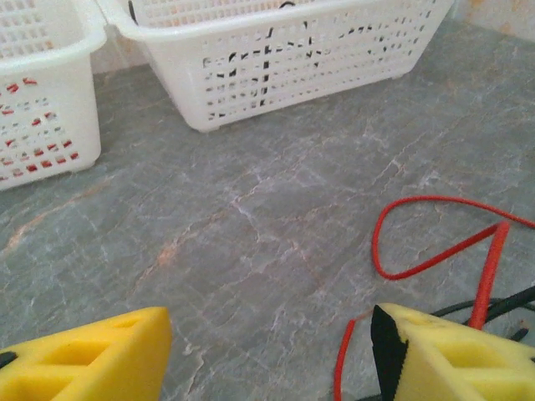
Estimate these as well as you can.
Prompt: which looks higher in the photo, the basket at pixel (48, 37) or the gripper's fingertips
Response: In the photo, the basket at pixel (48, 37) appears higher than the gripper's fingertips.

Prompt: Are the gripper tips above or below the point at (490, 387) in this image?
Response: In the image, the gripper tips are above the point at (490, 387).

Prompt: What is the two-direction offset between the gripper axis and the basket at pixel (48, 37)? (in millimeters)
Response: The sideways and vertical offset from the gripper's axis to the basket at pixel (48, 37) is 256 millimeters left and 79 millimeters up.

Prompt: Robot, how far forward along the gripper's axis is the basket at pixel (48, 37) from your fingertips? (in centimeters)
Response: The axial distance from the jaws to the basket at pixel (48, 37) is 35.0 centimeters.

